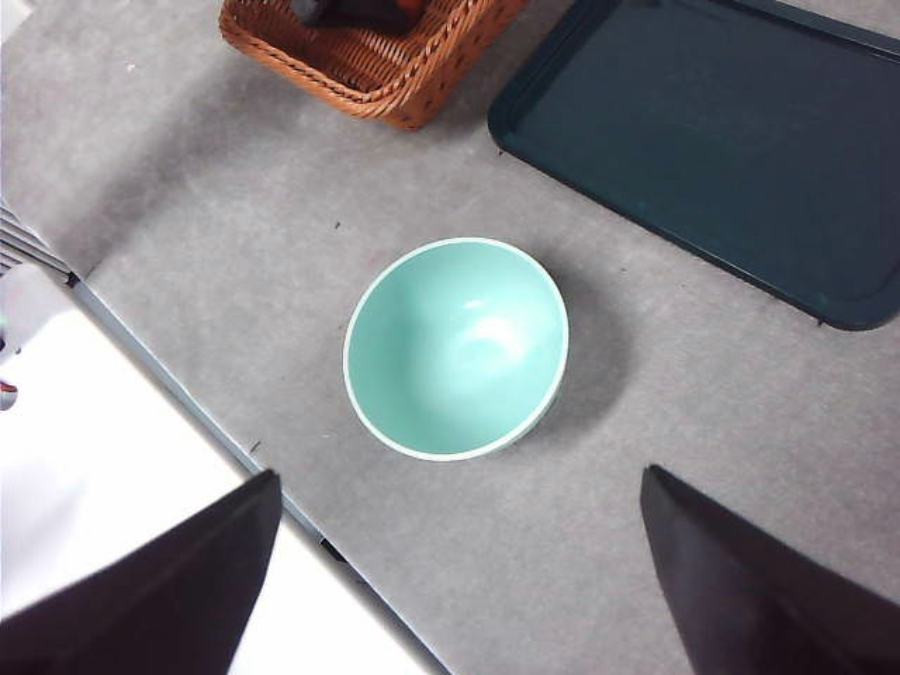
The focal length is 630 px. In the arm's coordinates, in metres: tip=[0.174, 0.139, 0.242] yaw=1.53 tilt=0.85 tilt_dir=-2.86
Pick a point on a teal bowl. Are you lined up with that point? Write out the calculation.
Teal bowl: at (459, 348)
Where the gripper would land if it went straight down: (609, 572)
Gap right in the picture ≈ -0.077 m
Gap up in the picture ≈ 0.126 m
Picture right, in the arm's axes = (cos(yaw), sin(yaw)) = (cos(1.53), sin(1.53)) = (0.041, 0.999)
Picture up, in the arm's axes = (-sin(yaw), cos(yaw)) = (-0.999, 0.041)
Move = gap right · picture right + gap up · picture up = -0.077 · (0.041, 0.999) + 0.126 · (-0.999, 0.041) = (-0.129, -0.072) m
Target = tip + move = (0.174, 0.139) + (-0.129, -0.072) = (0.045, 0.067) m
Length of the move = √((-0.129)² + (-0.072)²) = 0.148 m
Lined up (within 0.02 m)? 0.148 ≥ 0.02, so no
